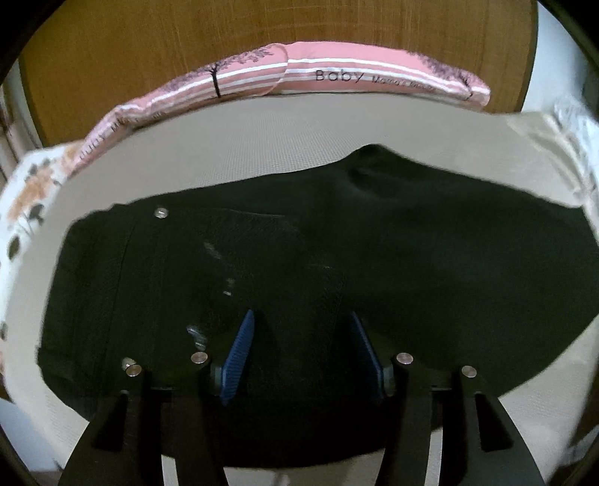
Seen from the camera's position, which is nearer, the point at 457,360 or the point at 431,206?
the point at 457,360

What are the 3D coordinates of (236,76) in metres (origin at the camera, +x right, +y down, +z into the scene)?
(-0.121, -0.332, 0.326)

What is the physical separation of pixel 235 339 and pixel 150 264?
0.335 feet

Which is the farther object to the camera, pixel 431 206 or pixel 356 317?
pixel 431 206

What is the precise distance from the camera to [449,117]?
331 mm

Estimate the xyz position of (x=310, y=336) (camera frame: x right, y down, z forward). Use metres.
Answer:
(0.005, 0.045, 0.118)

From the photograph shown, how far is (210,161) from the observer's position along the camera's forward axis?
0.251 metres

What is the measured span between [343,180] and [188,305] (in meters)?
0.150

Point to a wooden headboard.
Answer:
(187,33)

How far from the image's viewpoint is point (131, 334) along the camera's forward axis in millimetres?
114

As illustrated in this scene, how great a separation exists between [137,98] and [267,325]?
0.566 m

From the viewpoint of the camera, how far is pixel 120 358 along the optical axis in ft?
0.340

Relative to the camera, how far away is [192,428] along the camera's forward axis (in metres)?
0.043

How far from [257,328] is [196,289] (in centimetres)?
4.7

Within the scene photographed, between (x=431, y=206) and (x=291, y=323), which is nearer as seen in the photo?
(x=291, y=323)

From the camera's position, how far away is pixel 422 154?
24.3cm

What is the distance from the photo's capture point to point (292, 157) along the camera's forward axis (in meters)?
0.241

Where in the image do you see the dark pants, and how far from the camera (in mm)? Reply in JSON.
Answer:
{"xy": [337, 243], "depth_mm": 148}

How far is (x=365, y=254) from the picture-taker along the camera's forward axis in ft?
0.470
